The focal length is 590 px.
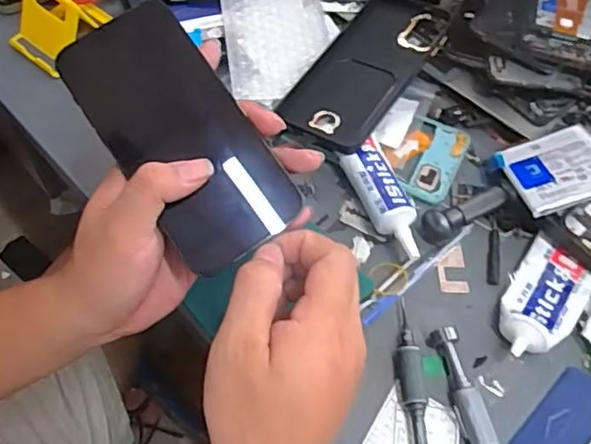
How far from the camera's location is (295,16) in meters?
0.52

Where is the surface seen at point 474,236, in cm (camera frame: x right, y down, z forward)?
(13.0, 0.9, 45.7)

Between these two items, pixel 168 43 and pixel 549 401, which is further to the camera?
pixel 549 401

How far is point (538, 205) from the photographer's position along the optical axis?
0.42 meters

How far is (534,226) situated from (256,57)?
0.26 metres

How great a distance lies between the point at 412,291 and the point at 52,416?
384 mm

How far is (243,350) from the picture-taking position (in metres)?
0.29

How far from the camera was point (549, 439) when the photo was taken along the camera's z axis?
0.39 meters

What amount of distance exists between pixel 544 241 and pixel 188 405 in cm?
61.0

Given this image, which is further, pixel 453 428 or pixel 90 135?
pixel 90 135

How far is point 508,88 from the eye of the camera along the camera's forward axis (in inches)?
19.04

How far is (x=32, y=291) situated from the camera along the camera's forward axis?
0.37 metres

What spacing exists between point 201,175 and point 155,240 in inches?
1.76

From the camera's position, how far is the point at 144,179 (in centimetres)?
31.0

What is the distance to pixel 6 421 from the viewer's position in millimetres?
561

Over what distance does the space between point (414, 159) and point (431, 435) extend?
0.670 feet

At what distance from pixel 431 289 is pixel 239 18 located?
28.3cm

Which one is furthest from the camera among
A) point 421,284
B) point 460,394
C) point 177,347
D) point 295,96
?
point 177,347

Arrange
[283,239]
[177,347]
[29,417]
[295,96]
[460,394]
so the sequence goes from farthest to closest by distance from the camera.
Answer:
[177,347], [29,417], [295,96], [460,394], [283,239]

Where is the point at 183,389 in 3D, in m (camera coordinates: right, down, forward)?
(-0.166, 0.246, 0.885)

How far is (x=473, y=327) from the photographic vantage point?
1.399 ft

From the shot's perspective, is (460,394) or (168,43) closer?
(168,43)

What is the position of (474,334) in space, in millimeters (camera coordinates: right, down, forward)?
(119, 75, 424)
